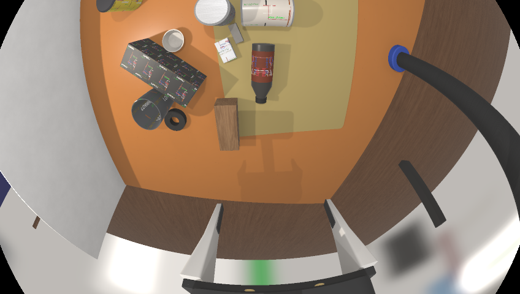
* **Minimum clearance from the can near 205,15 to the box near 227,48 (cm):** 3.2 cm
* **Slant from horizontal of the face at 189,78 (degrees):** 89 deg
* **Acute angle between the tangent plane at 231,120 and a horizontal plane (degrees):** 0 deg
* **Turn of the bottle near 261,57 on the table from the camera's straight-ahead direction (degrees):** 6 deg
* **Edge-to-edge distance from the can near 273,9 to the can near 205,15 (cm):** 1.5 cm
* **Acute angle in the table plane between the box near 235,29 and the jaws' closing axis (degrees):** 71 deg
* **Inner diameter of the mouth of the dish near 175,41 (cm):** 5.6 cm
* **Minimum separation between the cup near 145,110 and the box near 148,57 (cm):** 1.2 cm
